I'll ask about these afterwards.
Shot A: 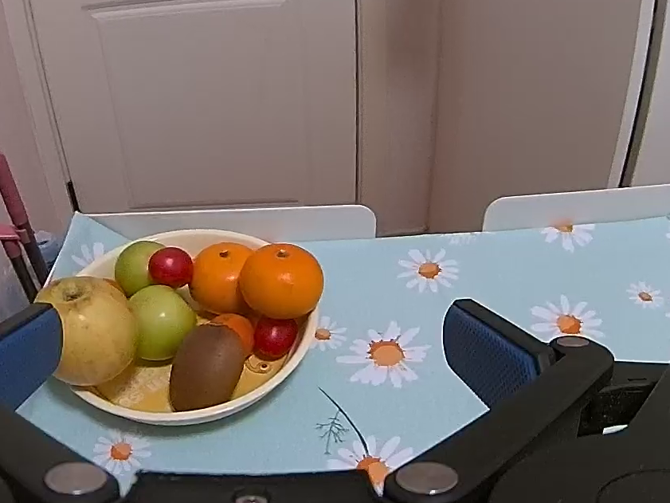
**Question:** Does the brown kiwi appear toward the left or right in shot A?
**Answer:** Left

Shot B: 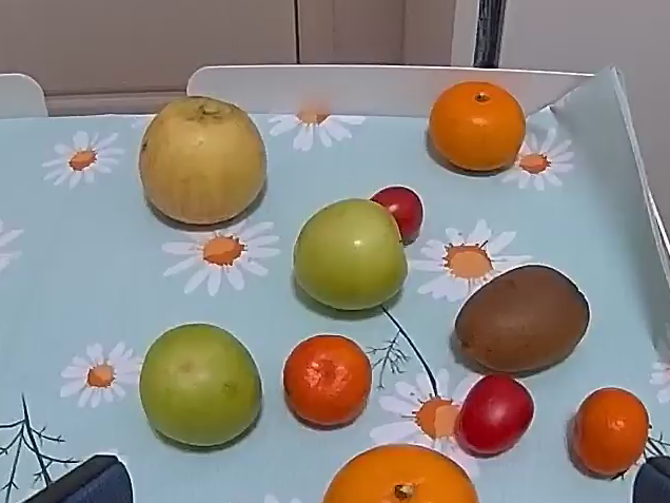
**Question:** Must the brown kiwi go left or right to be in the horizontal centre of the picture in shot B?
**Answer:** Left

